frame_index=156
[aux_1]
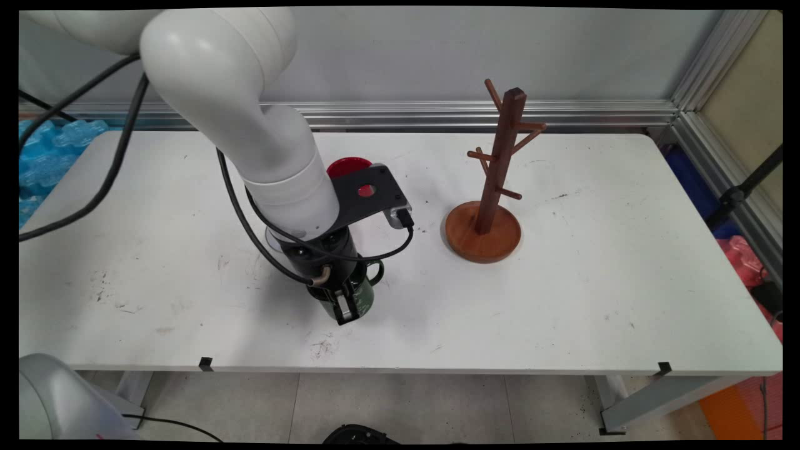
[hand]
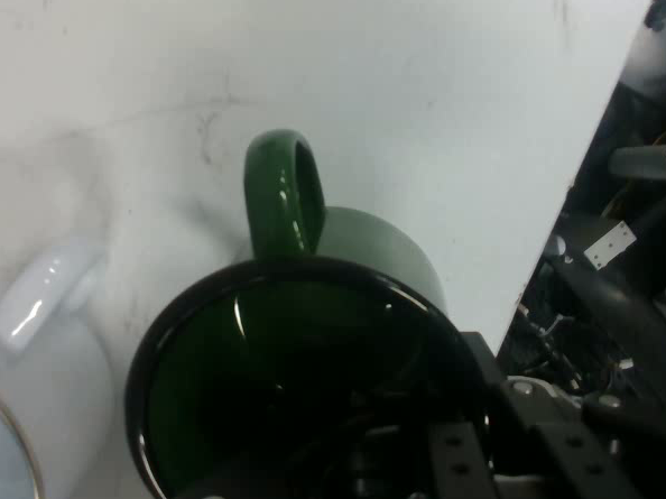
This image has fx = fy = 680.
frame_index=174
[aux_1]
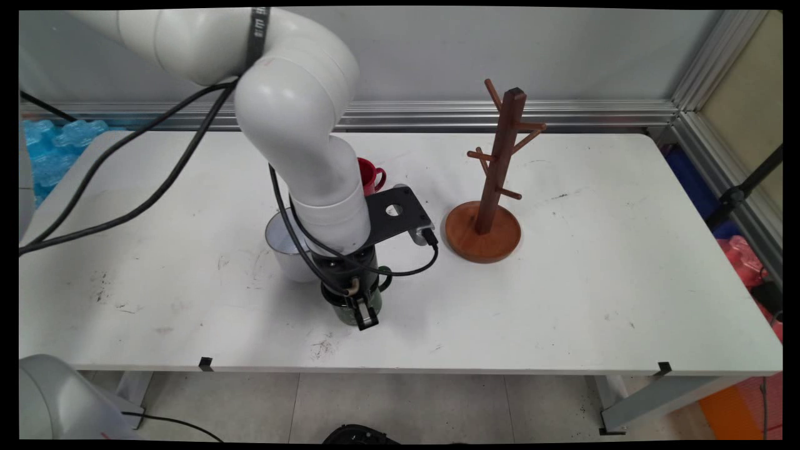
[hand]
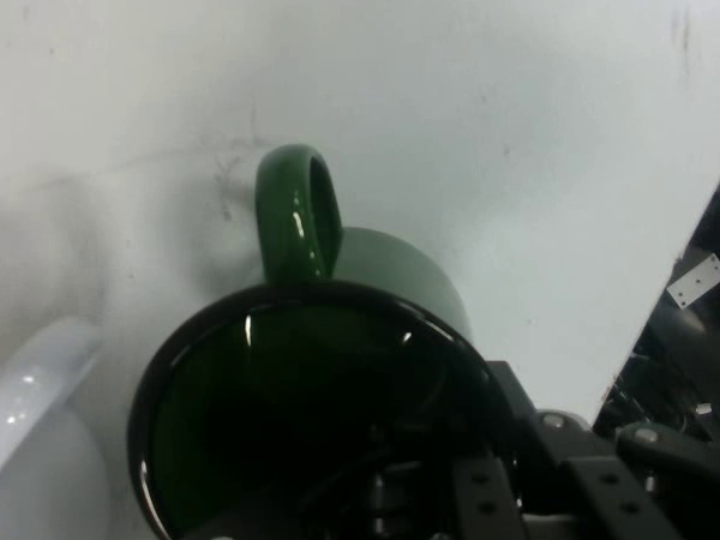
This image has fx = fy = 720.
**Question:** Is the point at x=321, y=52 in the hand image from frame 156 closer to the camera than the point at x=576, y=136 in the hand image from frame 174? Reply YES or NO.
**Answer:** NO

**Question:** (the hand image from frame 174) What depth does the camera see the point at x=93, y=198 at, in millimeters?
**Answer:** 255 mm

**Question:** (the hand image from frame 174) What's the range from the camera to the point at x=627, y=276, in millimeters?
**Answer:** 264 mm

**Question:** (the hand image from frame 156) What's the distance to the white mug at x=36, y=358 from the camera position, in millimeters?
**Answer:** 242 mm

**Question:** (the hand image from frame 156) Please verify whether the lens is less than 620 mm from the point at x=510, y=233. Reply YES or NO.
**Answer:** YES

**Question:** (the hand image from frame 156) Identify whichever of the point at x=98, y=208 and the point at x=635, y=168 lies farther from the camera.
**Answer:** The point at x=635, y=168

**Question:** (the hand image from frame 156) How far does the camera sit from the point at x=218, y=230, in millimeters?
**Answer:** 303 mm

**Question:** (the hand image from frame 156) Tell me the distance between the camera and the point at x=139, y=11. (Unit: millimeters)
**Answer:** 288 mm

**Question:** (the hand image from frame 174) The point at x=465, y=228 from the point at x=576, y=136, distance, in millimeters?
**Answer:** 50 mm

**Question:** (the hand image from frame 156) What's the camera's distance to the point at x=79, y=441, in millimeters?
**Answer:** 266 mm

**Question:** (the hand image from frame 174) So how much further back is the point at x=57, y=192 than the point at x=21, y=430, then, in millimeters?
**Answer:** 65 mm

